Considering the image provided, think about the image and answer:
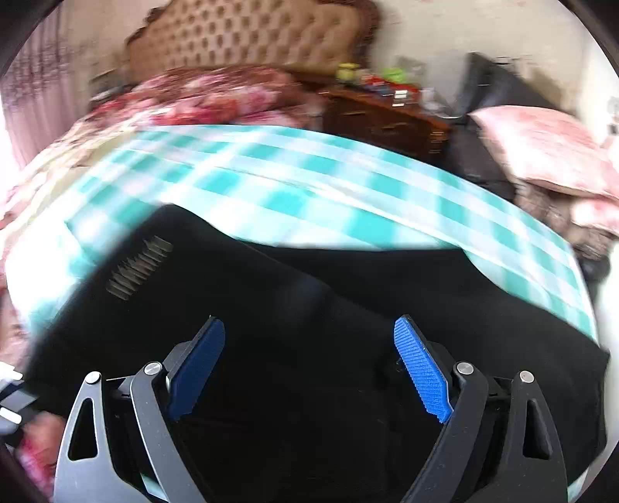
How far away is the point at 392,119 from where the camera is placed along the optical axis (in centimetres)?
84.1

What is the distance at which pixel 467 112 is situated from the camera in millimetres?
774

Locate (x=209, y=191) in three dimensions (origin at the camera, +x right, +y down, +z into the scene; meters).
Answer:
(-0.150, -0.096, 0.319)

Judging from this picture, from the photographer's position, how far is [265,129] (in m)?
0.478

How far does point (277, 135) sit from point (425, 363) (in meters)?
0.492

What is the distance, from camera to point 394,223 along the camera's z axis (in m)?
0.296

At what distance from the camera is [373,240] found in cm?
27.4

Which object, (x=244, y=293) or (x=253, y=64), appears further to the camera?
(x=253, y=64)

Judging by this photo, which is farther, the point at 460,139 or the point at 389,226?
the point at 460,139

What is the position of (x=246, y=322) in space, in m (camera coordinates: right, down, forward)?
(-0.045, 0.045, 0.159)

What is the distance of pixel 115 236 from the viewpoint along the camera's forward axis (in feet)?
0.851

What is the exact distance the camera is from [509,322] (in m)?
0.167

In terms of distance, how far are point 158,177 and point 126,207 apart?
0.288 ft

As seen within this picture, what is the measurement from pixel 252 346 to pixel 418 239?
231 mm

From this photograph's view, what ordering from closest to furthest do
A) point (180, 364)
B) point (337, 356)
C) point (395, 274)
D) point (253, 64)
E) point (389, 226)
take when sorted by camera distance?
point (180, 364) → point (337, 356) → point (395, 274) → point (389, 226) → point (253, 64)

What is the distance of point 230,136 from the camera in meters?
0.466

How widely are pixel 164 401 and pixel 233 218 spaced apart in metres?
0.253

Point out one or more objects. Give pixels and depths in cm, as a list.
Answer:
- pants (309, 279): 18.3 cm
